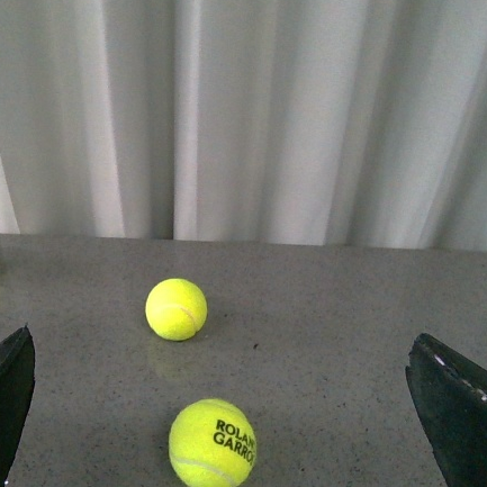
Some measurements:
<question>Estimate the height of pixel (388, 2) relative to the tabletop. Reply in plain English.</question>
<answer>Pixel (388, 2) is 340 millimeters above the tabletop.</answer>
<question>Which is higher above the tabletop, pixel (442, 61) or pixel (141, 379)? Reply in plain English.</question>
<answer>The one that's higher is pixel (442, 61).</answer>
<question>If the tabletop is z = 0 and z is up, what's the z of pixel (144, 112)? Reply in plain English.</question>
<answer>Relative to the tabletop, the height of pixel (144, 112) is 200 millimeters.</answer>
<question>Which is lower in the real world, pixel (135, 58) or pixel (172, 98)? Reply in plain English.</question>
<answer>Of pixel (135, 58) and pixel (172, 98), pixel (172, 98) is lower.</answer>
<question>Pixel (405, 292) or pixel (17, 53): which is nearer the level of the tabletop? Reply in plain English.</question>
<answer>The one that's lower is pixel (405, 292).</answer>
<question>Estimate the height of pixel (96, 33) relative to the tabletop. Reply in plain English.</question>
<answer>Pixel (96, 33) is 300 millimeters above the tabletop.</answer>
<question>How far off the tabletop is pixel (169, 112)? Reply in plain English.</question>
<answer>Relative to the tabletop, the height of pixel (169, 112) is 198 millimeters.</answer>
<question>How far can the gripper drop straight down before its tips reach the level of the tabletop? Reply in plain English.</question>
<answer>The fingertips are 275 millimeters off the tabletop.</answer>
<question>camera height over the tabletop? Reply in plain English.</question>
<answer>The camera is 343 millimeters above the tabletop.</answer>
